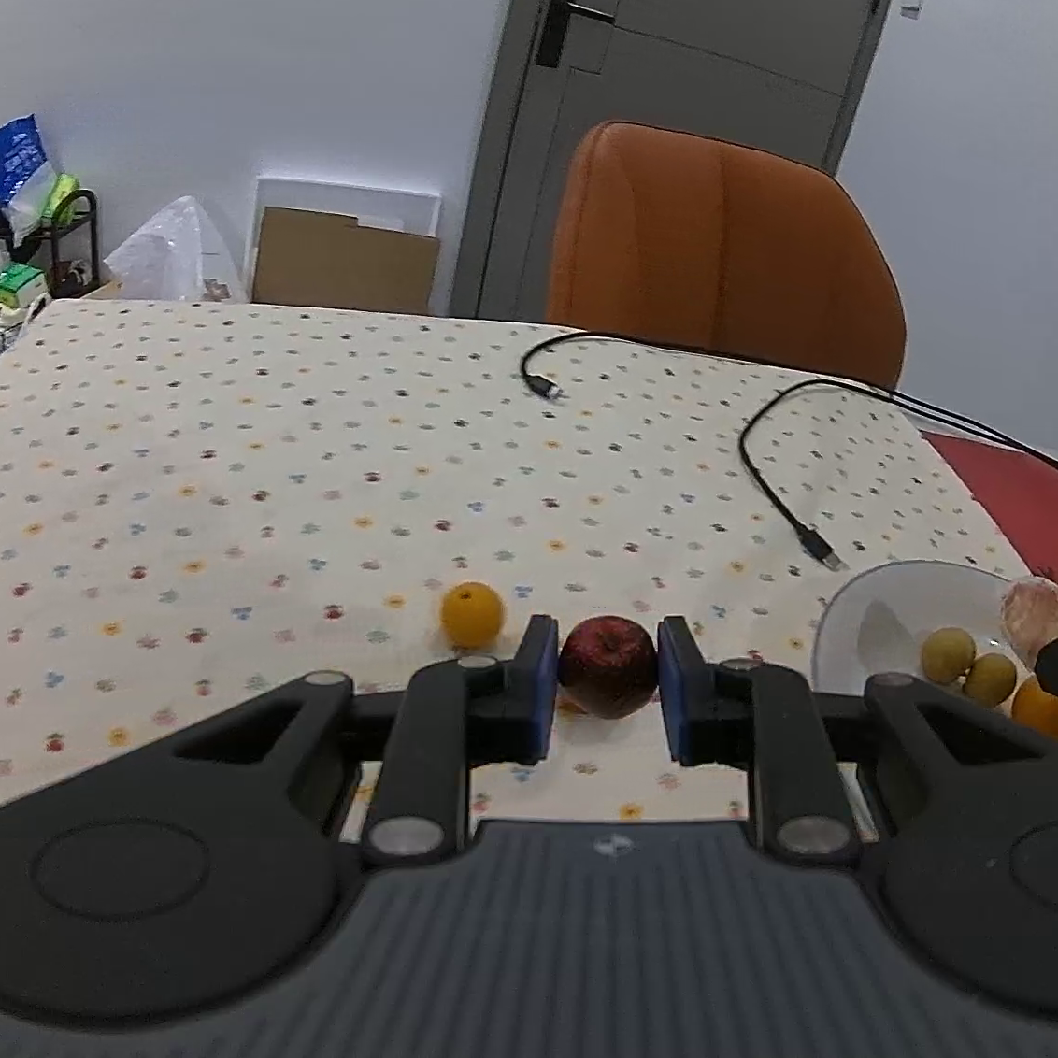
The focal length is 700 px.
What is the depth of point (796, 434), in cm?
47.5
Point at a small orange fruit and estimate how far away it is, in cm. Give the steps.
Position in the image: (470, 609)
Edges: (440, 614), (504, 614)
Span in the image = 504 - 440 = 64 px
Real span: about 2.4 cm
Distance from the camera = focal length * real span / span in the image = 700 * 2.4 / 64 = 26.2 cm
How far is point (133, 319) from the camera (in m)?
0.40
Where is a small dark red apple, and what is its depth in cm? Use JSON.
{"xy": [606, 668], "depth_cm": 13.5}
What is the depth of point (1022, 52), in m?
0.97
